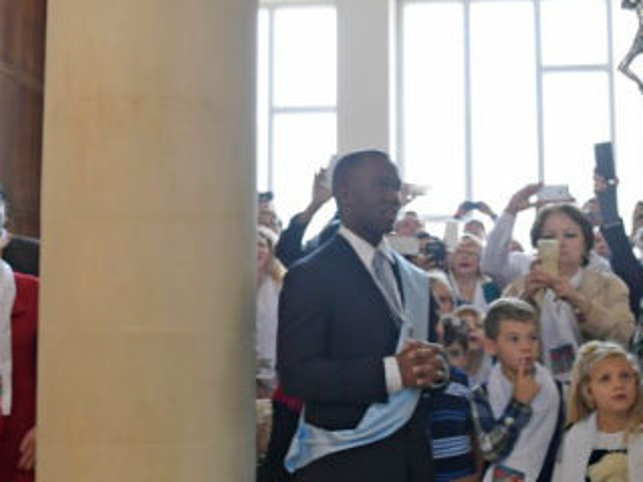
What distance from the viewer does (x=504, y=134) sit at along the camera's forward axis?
12551mm

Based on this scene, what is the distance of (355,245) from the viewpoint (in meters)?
3.48

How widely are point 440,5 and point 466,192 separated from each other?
2176mm

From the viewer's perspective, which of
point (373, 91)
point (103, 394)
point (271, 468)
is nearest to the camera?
point (103, 394)

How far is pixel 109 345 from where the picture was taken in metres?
3.17

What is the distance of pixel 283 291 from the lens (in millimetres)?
3395

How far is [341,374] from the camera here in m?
3.26

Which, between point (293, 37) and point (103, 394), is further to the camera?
point (293, 37)

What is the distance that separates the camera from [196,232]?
3.22 meters

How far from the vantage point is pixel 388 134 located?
11611mm

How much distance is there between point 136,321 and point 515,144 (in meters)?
9.84

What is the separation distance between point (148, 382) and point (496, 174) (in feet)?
32.0

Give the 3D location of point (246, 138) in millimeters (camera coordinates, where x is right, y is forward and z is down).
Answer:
(-227, 3376, -314)

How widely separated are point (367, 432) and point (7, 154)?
8172mm

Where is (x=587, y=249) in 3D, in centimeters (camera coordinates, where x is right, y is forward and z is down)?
(112, 457, 4)

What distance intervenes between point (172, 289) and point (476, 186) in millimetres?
9567

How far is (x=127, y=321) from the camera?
125 inches

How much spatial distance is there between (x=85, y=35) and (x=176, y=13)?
27cm

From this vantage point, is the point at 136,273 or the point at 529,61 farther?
the point at 529,61

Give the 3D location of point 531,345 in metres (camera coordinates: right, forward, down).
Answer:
(0.75, 3.91, 0.38)

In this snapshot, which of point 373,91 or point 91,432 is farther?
point 373,91

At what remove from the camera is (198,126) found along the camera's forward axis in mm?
3249

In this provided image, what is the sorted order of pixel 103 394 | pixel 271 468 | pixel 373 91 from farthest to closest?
1. pixel 373 91
2. pixel 271 468
3. pixel 103 394
